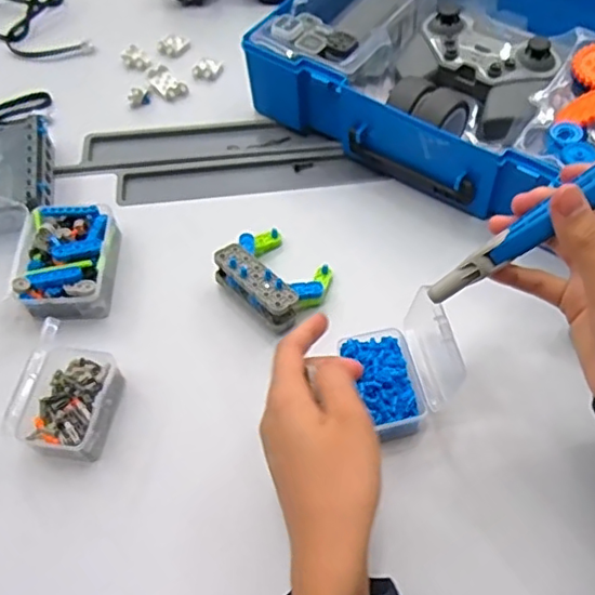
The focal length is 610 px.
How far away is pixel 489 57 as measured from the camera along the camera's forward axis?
1.895 feet

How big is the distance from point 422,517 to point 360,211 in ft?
0.891

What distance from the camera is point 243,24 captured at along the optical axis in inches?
28.19

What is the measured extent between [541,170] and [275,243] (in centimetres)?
21.5

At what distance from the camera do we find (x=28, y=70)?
27.00 inches

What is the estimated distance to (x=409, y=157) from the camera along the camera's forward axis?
53.0 cm

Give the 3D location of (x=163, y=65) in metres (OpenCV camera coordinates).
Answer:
(-0.128, -0.222, 0.671)

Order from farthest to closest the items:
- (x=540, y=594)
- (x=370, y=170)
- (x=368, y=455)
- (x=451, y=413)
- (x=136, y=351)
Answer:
(x=370, y=170) → (x=136, y=351) → (x=451, y=413) → (x=540, y=594) → (x=368, y=455)

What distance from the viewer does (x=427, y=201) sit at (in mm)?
547

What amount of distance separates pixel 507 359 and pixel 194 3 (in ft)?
1.748

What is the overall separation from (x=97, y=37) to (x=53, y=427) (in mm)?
459

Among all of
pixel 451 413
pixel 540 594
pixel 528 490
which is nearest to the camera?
pixel 540 594

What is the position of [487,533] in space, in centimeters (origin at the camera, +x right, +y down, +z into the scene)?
(12.3, 15.3, 36.7)

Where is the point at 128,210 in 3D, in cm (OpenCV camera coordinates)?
(-14.2, -6.9, 55.9)

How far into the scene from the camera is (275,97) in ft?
1.954

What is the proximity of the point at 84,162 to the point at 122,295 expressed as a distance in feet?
0.520

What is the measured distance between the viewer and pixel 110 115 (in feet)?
2.081

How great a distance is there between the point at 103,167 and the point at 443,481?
16.25 inches

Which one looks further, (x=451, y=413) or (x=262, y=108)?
(x=262, y=108)

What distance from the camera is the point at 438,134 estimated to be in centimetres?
50.0

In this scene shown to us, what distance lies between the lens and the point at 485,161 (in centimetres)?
48.9

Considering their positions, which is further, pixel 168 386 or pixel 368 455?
pixel 168 386

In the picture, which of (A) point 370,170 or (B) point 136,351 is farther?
(A) point 370,170
